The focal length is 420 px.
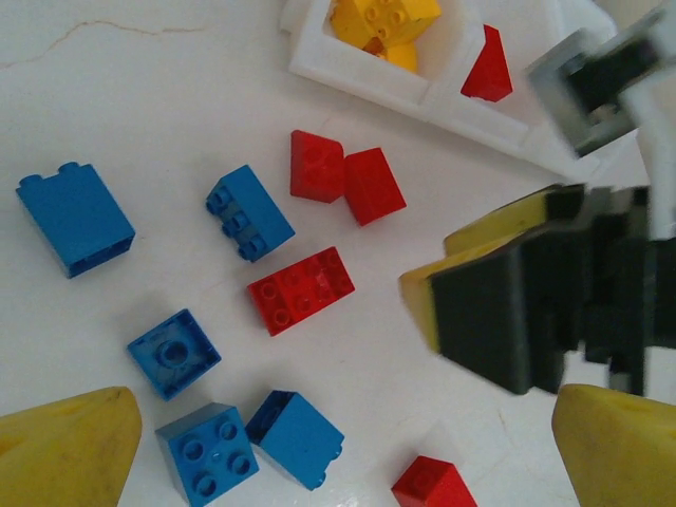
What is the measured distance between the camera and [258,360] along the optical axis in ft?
0.786

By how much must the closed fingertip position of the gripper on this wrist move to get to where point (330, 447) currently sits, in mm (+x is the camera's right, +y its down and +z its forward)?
(-6, 67, 123)

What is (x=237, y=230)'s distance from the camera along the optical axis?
0.231 metres

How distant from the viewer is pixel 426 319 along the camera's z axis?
17.1 centimetres

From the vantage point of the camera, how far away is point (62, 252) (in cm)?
17.5

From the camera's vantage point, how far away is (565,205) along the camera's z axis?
204mm

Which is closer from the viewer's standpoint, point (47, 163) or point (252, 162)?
point (47, 163)

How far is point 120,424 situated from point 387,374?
21.6cm

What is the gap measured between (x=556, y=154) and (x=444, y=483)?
312mm

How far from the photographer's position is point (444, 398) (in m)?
0.304

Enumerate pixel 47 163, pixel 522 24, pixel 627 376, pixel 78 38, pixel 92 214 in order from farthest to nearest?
1. pixel 522 24
2. pixel 78 38
3. pixel 47 163
4. pixel 92 214
5. pixel 627 376

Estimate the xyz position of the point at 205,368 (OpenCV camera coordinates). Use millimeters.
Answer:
(-65, 56, 201)

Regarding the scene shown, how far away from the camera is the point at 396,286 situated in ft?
1.003

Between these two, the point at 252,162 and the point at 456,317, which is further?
the point at 252,162

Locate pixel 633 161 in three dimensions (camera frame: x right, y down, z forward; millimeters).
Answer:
(422, -131, 588)

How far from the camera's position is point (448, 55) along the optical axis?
304 mm

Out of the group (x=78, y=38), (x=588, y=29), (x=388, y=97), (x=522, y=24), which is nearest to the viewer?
(x=78, y=38)

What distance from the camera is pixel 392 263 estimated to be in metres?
0.309

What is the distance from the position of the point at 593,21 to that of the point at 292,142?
380mm

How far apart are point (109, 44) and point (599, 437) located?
288 millimetres

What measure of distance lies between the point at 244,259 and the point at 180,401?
0.084 m

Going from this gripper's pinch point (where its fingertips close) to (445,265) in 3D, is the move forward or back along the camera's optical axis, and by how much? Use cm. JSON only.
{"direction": "forward", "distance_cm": 8.1}

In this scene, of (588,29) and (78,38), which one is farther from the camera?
(588,29)

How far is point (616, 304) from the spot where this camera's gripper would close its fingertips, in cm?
10.2

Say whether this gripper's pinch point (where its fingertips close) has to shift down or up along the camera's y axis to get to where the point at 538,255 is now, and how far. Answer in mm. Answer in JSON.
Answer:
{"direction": "up", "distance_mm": 34}

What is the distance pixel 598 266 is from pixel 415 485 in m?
0.182

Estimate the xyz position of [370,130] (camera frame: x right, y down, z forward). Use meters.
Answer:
(0.025, -0.097, 0.330)
